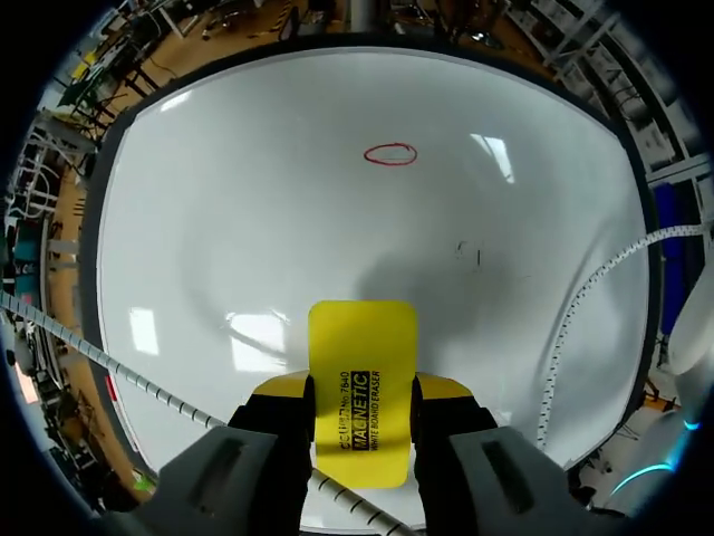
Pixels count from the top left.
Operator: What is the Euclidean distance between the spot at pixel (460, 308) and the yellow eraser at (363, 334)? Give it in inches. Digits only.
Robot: 4.1
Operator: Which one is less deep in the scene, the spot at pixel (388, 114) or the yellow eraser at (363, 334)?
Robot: yellow eraser at (363, 334)
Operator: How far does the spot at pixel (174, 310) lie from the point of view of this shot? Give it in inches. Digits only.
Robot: 6.4
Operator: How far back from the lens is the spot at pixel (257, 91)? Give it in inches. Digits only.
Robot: 6.6
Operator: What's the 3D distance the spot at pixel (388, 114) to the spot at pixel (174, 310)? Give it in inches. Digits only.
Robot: 10.2
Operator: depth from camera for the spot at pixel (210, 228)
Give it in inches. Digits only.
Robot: 6.5
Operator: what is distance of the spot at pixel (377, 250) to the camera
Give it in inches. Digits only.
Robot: 6.6
